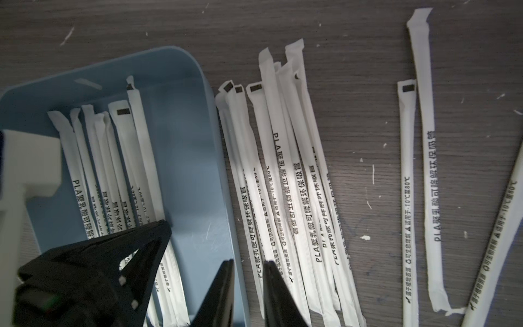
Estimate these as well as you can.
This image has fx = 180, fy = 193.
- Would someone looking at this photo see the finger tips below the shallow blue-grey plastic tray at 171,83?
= Yes
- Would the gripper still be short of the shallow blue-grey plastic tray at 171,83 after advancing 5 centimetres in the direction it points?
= Yes
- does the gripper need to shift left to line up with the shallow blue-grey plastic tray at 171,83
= Yes
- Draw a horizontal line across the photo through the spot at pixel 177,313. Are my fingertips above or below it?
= Above
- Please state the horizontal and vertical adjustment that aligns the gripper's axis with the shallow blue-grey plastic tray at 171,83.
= 7.7 centimetres to the left, 7.5 centimetres up
